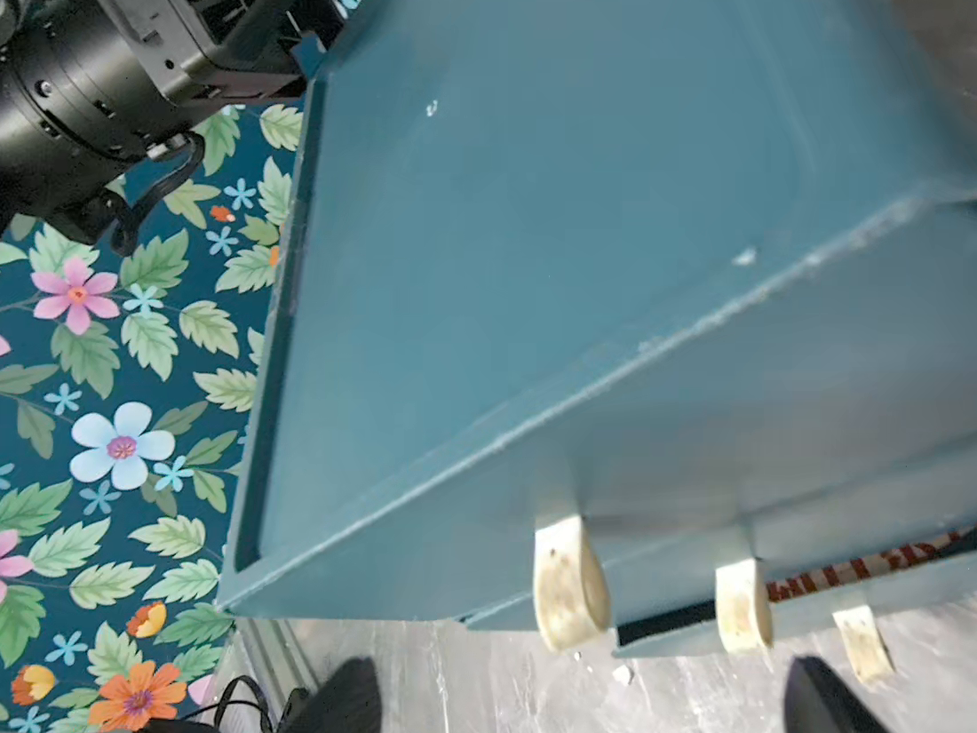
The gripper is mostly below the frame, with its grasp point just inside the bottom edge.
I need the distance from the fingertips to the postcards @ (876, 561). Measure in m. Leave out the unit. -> 0.123
